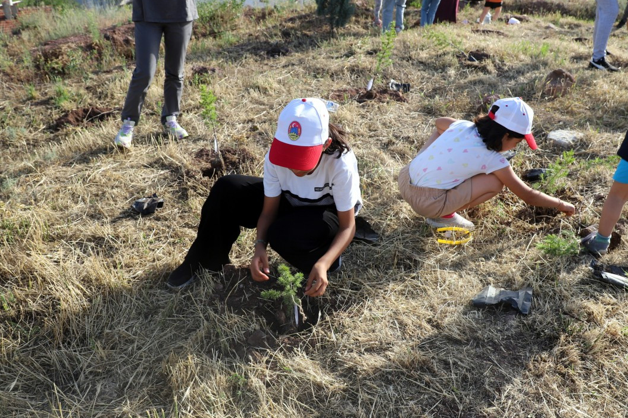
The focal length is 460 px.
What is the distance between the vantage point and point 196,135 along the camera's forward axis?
4.36m

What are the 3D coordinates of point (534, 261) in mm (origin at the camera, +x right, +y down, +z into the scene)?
(1317, 313, 2757)

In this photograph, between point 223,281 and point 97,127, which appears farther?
point 97,127

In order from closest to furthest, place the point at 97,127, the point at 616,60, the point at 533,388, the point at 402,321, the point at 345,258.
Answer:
1. the point at 533,388
2. the point at 402,321
3. the point at 345,258
4. the point at 97,127
5. the point at 616,60

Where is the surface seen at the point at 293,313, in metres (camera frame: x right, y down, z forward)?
(-0.11, 0.57, 2.50)

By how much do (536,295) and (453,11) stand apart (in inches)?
316

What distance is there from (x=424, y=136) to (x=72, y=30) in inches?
340

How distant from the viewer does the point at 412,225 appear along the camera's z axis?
3.16 meters

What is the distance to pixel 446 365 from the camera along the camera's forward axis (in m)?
2.18

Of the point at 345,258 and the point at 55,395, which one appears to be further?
the point at 345,258

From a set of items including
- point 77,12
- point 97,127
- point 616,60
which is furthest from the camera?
point 77,12

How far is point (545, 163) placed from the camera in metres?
3.83

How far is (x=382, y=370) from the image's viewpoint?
2176mm

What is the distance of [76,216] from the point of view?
10.7 feet

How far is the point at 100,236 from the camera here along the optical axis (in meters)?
3.07

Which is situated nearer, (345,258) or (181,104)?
(345,258)

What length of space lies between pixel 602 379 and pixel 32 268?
3.02 metres

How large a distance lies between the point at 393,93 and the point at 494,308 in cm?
317

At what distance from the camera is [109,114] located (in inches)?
189

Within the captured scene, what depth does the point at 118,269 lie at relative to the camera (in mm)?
2761

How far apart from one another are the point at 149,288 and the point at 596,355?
7.73 feet

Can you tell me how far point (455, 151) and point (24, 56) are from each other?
6.97 metres

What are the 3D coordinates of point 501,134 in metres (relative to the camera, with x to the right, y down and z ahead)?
(1.08, -0.43, 2.69)
